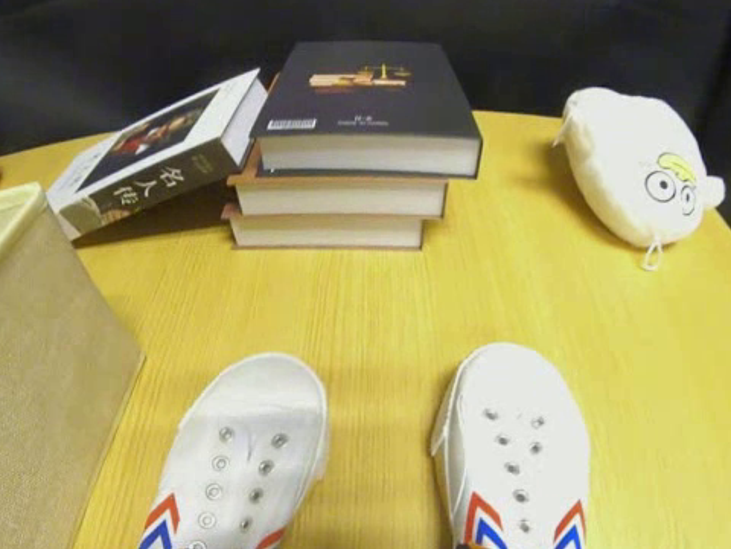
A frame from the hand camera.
For the white plush toy at pixel (637, 168) and the round wooden table at pixel (713, 400), which is farther from the camera?
Answer:
the white plush toy
What distance separates pixel (198, 519) from the camera, in millimetres?
Answer:
215 millimetres
How far off is pixel (79, 459) from the round wooden table at pixel (713, 400), in millimetres?
Answer:
461 millimetres
Distance, pixel (547, 450) to the white plush toy at pixel (637, 168), in millimetres?
Answer:
312 millimetres
So is pixel (79, 459) further from the camera than 100 millimetres, would you say? Reply YES or NO.
Answer:
YES
Compute the depth of pixel (663, 395) in camera coordinates. Give it in millimetres.
Answer:
316 millimetres
